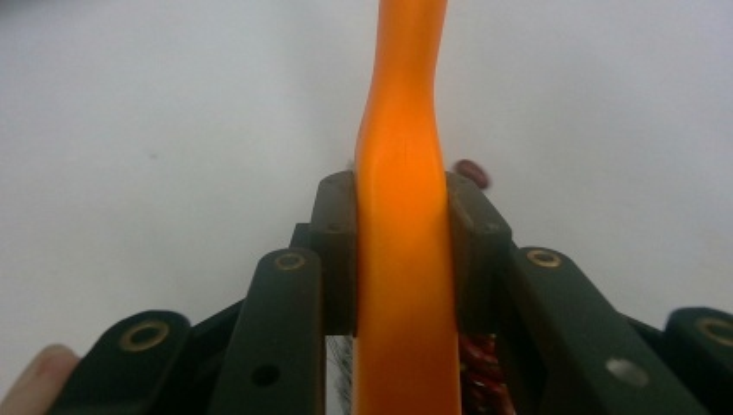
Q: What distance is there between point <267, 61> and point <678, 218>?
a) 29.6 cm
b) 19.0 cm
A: b
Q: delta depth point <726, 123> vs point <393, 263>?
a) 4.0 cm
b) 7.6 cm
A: b
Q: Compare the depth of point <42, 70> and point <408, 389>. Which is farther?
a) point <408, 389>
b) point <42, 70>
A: b
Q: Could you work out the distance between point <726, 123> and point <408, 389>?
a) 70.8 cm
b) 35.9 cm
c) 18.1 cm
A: c
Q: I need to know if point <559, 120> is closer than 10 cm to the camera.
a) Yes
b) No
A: b
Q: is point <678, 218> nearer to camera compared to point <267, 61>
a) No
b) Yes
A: b
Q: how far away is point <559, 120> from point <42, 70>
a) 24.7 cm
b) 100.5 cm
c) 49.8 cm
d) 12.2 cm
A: a
